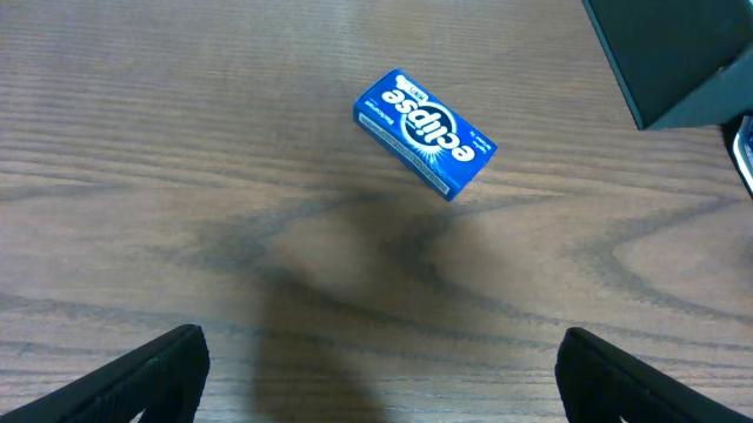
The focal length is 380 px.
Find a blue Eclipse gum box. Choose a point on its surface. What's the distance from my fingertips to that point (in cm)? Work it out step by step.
Where the fingertips would meet: pixel (375, 347), depth ≈ 9.5 cm
Blue Eclipse gum box: pixel (419, 129), depth ≈ 20.9 cm
Ahead = object depth − fingertip depth = 20.9 − 9.5 = 11.4 cm
Right of the fingertips ≈ 2.3 cm
Down from the fingertips ≈ -7.9 cm
Total distance = √(ahead² + right² + down²) = √(11.4² + 2.3² + (-7.9)²) = 14.1 cm
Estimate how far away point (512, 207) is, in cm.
22.2
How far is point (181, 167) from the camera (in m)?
0.216
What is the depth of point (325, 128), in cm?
23.2
